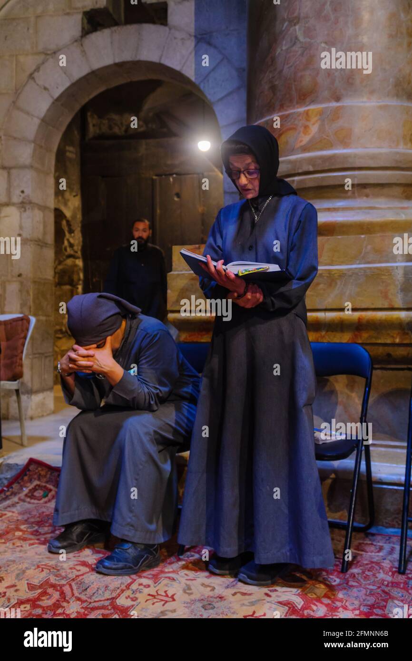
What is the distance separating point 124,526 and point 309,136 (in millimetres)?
2471

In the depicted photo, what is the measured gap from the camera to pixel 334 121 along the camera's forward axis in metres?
3.45

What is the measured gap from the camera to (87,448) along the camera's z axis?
2.59 metres

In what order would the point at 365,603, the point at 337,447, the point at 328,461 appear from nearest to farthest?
the point at 365,603
the point at 337,447
the point at 328,461

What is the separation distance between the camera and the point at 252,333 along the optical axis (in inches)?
90.1

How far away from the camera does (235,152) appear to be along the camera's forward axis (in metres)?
2.32

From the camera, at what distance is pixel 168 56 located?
5.28m

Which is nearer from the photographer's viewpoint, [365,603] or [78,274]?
[365,603]

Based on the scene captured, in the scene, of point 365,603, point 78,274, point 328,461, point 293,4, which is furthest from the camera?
point 78,274

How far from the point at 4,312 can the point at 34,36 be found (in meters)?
2.64

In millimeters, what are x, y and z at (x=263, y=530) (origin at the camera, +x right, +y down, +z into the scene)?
(218, 756, 2191)

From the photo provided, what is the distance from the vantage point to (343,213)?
333cm

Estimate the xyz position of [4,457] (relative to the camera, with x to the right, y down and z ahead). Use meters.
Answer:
(-1.33, 0.84, 3.82)

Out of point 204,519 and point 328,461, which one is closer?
point 204,519

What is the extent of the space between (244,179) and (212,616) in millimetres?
1634

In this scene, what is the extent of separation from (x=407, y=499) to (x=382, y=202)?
1737 millimetres

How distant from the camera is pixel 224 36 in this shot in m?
5.14

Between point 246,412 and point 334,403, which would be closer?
point 246,412

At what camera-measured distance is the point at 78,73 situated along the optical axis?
5.41m

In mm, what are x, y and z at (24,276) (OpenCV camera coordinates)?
(-1698, -506, 5449)

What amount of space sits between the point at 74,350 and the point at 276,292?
2.91 feet

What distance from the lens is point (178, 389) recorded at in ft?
9.03

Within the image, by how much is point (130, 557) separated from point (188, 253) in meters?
1.25
